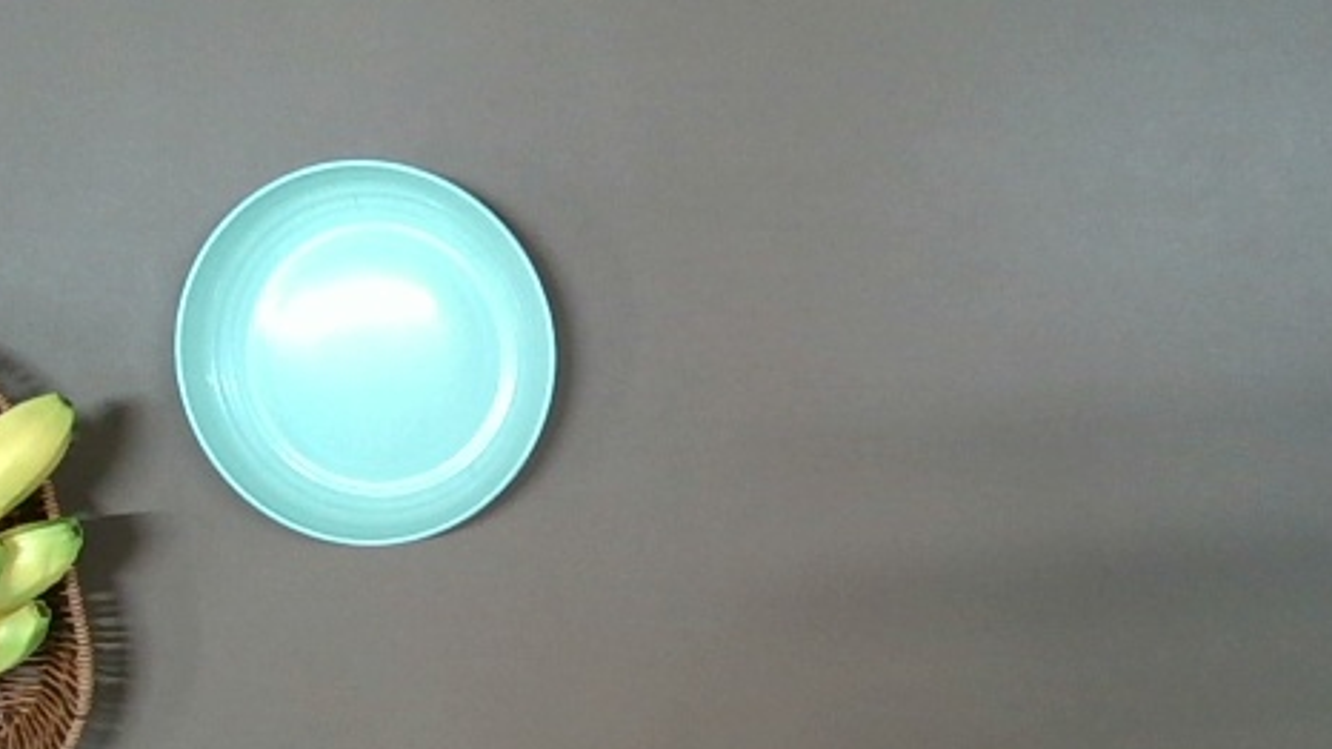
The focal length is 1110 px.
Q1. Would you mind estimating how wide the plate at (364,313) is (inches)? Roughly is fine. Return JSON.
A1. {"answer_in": 8}

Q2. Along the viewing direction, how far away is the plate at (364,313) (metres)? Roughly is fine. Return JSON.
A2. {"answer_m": 0.59}

